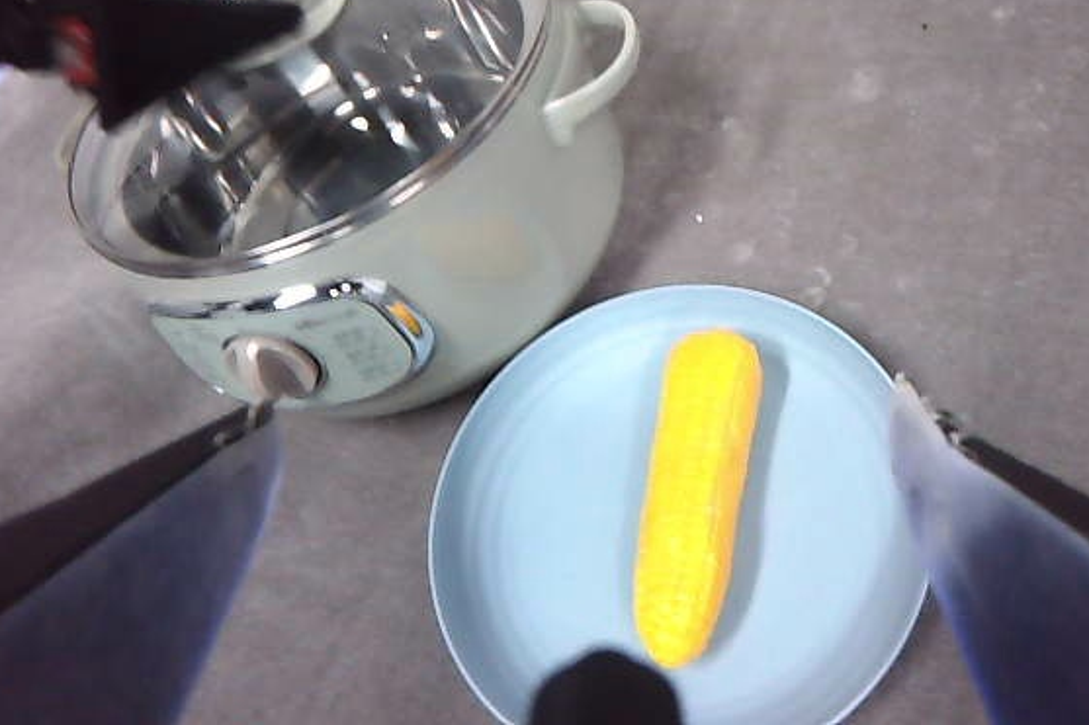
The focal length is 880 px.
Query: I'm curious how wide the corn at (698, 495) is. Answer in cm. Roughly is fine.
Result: 4 centimeters
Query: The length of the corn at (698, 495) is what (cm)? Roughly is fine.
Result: 13 centimeters
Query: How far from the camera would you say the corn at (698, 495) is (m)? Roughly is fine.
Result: 0.33 meters
